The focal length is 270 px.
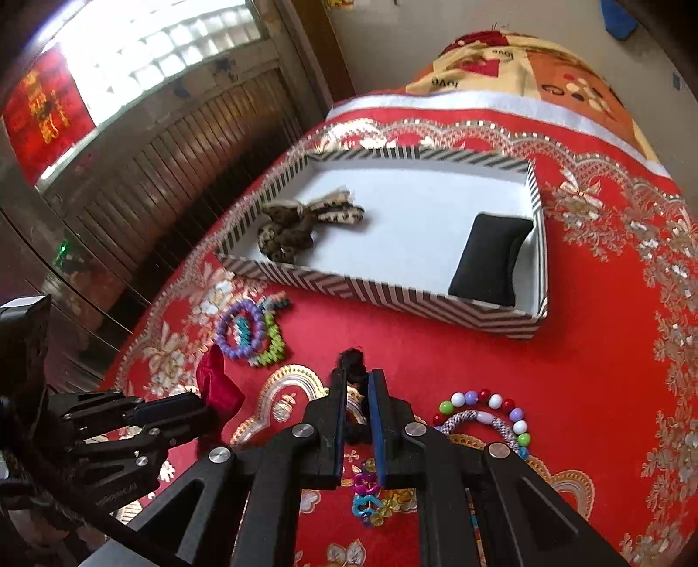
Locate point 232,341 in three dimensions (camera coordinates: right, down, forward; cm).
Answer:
(-11.8, 3.2, 24.8)

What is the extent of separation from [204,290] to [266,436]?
0.21 m

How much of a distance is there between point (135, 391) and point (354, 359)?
1.047 feet

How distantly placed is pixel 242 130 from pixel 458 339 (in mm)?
631

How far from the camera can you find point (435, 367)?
18.3cm

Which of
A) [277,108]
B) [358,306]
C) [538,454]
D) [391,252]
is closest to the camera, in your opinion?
[538,454]

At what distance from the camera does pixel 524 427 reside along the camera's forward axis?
13.4 cm

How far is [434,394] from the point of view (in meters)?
0.17

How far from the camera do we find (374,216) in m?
0.29

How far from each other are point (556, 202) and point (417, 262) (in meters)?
0.20

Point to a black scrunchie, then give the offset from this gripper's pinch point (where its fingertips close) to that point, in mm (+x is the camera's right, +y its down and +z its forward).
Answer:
[352,364], offset (0, -8, 8)

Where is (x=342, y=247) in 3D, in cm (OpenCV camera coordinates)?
(-0.9, -6.4, 27.5)

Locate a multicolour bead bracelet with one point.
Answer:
[488,405]

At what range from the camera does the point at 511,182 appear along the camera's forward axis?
0.865ft

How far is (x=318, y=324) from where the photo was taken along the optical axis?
233 millimetres

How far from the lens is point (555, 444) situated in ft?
0.41

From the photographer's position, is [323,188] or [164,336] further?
[323,188]

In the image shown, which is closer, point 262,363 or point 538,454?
point 538,454

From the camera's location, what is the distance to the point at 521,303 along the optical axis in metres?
0.18
